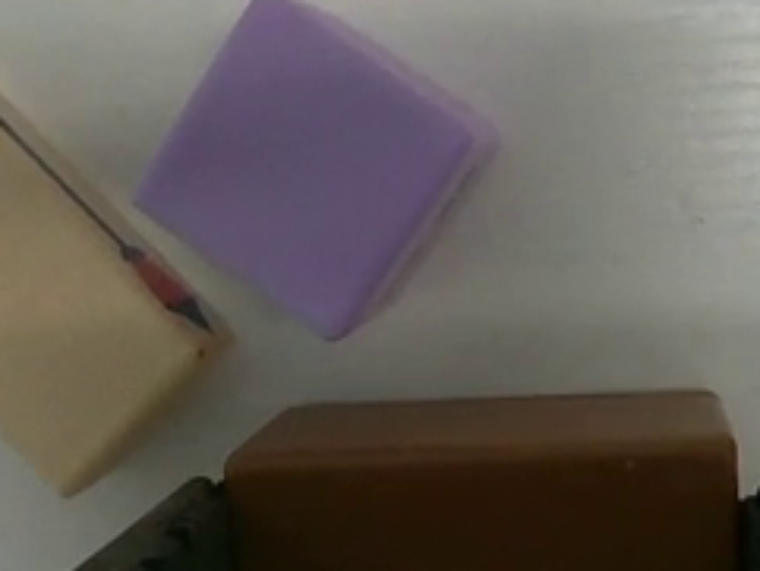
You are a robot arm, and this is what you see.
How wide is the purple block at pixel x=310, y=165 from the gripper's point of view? 3.0 cm.
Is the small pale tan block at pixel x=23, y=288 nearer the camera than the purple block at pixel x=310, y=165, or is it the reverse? The purple block.
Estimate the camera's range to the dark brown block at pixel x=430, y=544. 14.1 cm.
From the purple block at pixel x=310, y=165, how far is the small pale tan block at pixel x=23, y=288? 4.8 cm.
